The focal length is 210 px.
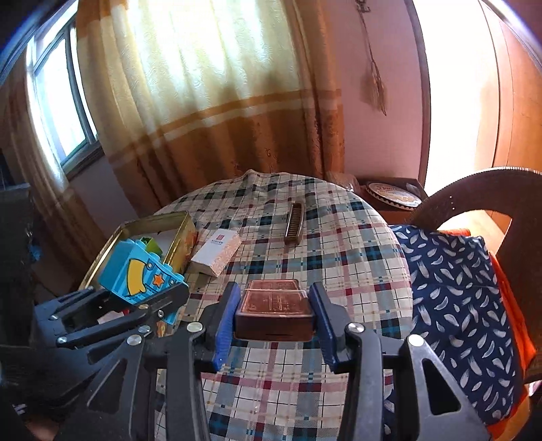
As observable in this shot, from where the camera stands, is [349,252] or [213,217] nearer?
[349,252]

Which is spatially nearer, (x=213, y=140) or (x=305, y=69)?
(x=305, y=69)

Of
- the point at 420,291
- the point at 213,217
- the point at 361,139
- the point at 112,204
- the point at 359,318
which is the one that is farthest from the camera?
the point at 112,204

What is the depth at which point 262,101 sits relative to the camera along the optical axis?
611 mm

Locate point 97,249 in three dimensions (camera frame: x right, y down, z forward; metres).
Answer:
(-1.190, 0.104, 1.030)

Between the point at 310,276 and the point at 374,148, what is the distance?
2.584 ft

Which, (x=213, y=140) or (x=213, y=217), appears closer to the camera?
(x=213, y=217)

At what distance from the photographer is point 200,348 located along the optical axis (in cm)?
6.9

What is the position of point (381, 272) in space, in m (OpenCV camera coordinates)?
(0.131, 0.047, 0.226)

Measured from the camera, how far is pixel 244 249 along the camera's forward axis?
0.324m

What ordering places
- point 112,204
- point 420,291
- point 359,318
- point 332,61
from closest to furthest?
point 359,318, point 420,291, point 332,61, point 112,204

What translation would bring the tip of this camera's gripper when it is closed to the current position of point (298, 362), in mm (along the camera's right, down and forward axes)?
(23, 89, 46)

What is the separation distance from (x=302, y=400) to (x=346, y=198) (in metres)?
0.316

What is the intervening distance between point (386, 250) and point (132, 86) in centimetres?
89.5

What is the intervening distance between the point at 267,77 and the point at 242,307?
75.6cm

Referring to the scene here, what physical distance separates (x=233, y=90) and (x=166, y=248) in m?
0.550

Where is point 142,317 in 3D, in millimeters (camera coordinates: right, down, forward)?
(-76, 48, 96)

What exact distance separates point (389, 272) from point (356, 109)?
73.6 centimetres

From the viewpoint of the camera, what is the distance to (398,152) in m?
0.788

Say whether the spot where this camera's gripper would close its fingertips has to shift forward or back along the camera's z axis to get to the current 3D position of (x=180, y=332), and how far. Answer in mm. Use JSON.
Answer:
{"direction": "back", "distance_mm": 57}

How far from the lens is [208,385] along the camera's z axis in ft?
0.555

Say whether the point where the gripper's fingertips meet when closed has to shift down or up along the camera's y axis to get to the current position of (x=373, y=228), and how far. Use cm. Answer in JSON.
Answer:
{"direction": "up", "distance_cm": 4.4}

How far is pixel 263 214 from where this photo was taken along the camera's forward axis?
1.264 ft

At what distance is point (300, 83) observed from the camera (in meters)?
0.518

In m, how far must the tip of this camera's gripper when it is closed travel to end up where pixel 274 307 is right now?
0.026

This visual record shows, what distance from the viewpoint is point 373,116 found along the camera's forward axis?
2.259ft

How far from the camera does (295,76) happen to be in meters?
0.512
